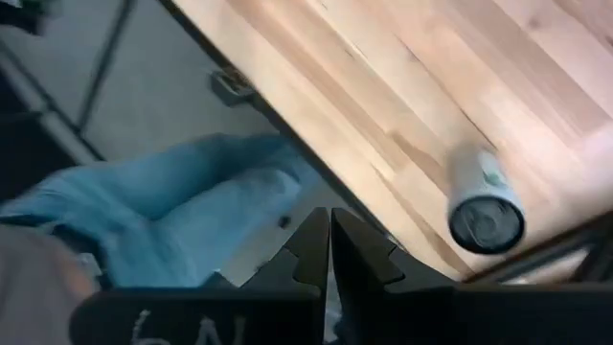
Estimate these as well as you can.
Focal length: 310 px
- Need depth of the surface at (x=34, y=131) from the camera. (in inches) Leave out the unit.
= 84.0
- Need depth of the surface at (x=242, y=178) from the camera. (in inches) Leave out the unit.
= 35.2
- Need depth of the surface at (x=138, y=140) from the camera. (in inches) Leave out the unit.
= 74.8
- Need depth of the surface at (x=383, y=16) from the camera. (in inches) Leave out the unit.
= 14.5
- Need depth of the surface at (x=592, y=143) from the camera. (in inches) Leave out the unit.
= 12.8
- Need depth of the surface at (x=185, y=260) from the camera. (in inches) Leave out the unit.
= 27.3
